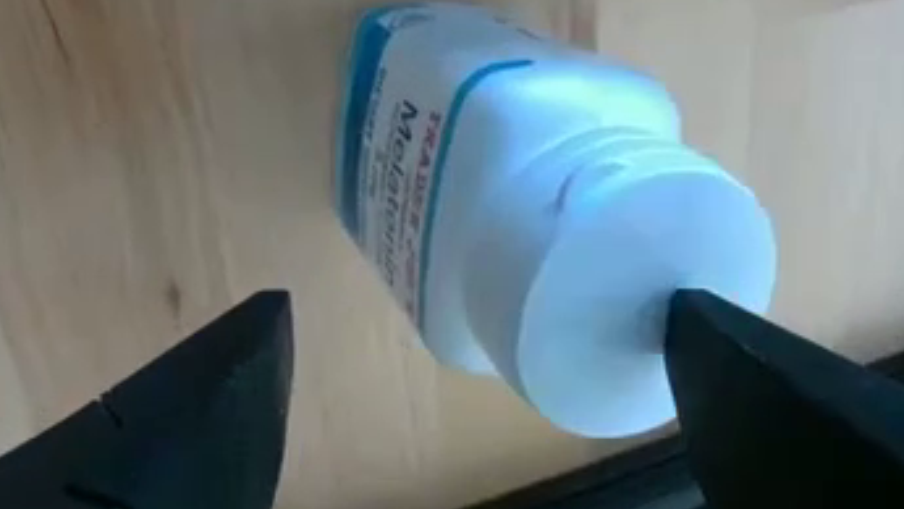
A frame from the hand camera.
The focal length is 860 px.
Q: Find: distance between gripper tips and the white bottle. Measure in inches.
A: ~0.5 in
